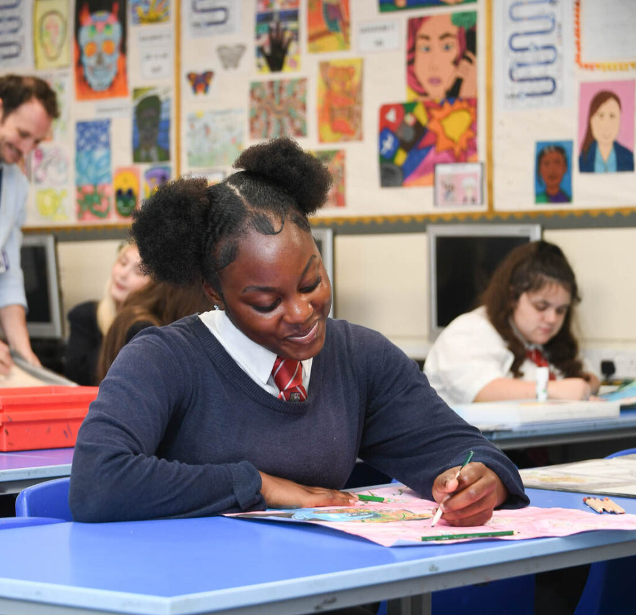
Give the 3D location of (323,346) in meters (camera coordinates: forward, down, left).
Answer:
(1.64, 0.06, -0.01)

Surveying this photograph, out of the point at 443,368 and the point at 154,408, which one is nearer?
the point at 154,408

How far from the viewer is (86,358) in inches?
159

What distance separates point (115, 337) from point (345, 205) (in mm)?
1616

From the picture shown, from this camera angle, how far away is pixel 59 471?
1.93 meters

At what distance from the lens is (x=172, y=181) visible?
5.20 ft

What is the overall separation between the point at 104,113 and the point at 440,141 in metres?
1.72

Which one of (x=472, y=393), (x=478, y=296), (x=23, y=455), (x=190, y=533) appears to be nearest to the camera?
(x=190, y=533)

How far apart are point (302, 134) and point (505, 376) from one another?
1.57 metres

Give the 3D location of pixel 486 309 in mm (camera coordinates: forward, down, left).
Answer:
(3492, 6, -568)

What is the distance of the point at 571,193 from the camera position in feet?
12.6

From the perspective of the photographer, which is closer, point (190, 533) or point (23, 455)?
point (190, 533)

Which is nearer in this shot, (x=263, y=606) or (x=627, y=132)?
(x=263, y=606)

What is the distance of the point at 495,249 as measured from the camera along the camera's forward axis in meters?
3.83

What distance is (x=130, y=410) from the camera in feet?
4.51

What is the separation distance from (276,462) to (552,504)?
42 cm

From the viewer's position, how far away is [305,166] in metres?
1.60

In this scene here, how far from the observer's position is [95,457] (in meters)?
1.31

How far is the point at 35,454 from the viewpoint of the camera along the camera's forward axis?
2.18 m

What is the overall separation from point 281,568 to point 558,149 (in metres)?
3.13

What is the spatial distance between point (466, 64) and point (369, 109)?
0.44 meters

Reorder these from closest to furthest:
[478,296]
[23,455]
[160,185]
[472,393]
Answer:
[160,185]
[23,455]
[472,393]
[478,296]

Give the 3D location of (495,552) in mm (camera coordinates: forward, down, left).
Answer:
(1124, 267, -193)
